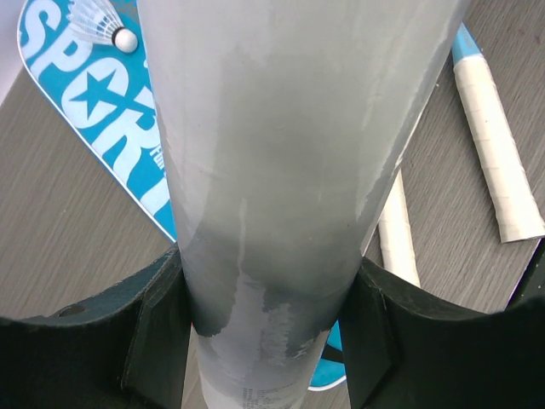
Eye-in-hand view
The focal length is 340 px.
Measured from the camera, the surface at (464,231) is 0.282 meters away.
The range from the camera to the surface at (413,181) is 0.303 meters.
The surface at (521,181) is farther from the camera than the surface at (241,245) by 0.178 meters.
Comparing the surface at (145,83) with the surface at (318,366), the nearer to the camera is the surface at (318,366).
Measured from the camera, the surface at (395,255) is 0.274 meters away.
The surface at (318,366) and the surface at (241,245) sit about 0.238 meters from each other.
